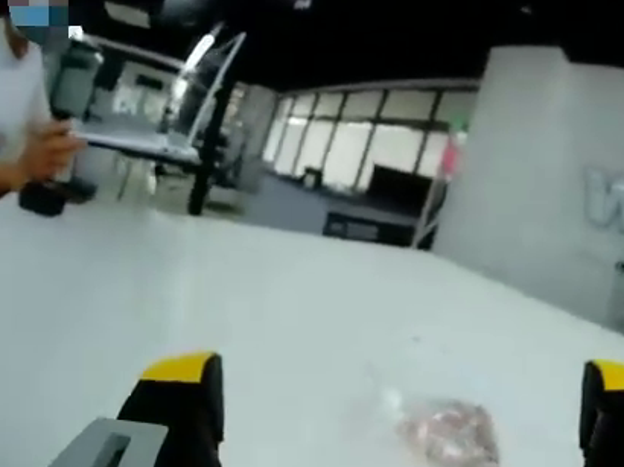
[request] Which is further into the scene, the point at (594, 268) or the bag at (448, 432)?
Options: the bag at (448, 432) | the point at (594, 268)
[reply] the point at (594, 268)
[request] distance from camera to the point at (501, 165)?
Options: 6.98 m | 4.01 m | 2.30 m | 1.32 m
[reply] 2.30 m
[request] What's the z-distance of the point at (600, 204) from the camera?
Options: 1.66 m | 3.49 m
[reply] 1.66 m
[request] What depth does the camera see the point at (419, 441) at?
Options: 0.06 m | 0.11 m | 0.20 m
[reply] 0.20 m
[request] For the log: distance between the bag at (448, 432) and the point at (501, 165)?
Options: 5.50 m | 23.61 m | 11.40 m | 2.66 m
[reply] 2.66 m
